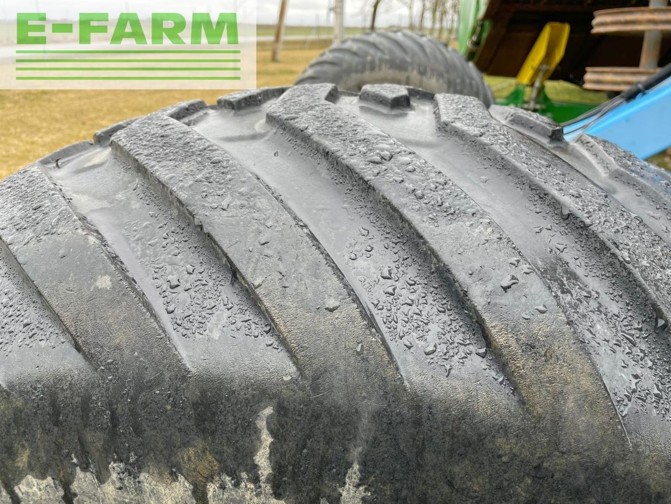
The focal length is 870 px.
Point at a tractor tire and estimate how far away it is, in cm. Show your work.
Pixel: (398, 65)
Opposite edges: (312, 61), (481, 73)
Span in pixels = sqrt((481 - 312)**2 + (73 - 61)**2) = 169 px
True span ~ 89.2 cm
Depth = focal length * true span / span in pixels = 870 * 89.2 / 169 = 459.2 cm
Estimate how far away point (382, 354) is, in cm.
306.2
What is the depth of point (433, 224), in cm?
311.4
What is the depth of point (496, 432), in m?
3.057
